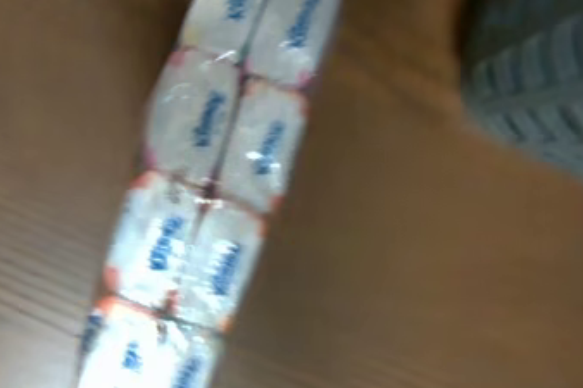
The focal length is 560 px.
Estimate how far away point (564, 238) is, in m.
0.33
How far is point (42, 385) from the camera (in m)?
0.30
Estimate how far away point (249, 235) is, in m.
0.24
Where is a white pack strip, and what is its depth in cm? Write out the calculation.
Location: (192, 106)
Edge pixels: (172, 173), (207, 56)
Span in pixels = √((207 − 172)² + (173 − 56)²) = 122 px
True span ≈ 5.0 cm
Distance = focal length × true span ÷ span in pixels = 560 × 5.0 ÷ 122 = 23.0 cm
